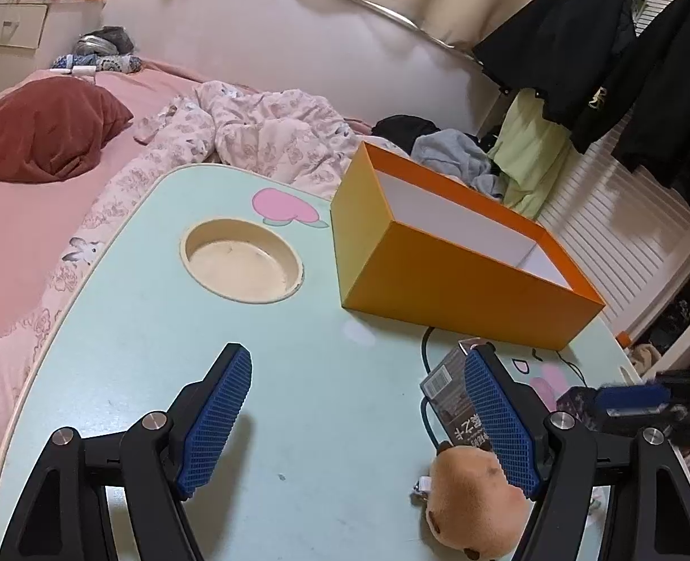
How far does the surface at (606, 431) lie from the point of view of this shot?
13.7 centimeters.

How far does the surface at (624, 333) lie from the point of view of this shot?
66.4 centimeters.

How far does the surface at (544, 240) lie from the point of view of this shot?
34.7 centimeters.

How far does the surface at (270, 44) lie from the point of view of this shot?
116.0 centimeters.

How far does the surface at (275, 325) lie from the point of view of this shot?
18.2 centimeters.

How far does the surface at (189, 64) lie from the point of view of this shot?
115.5 centimeters.

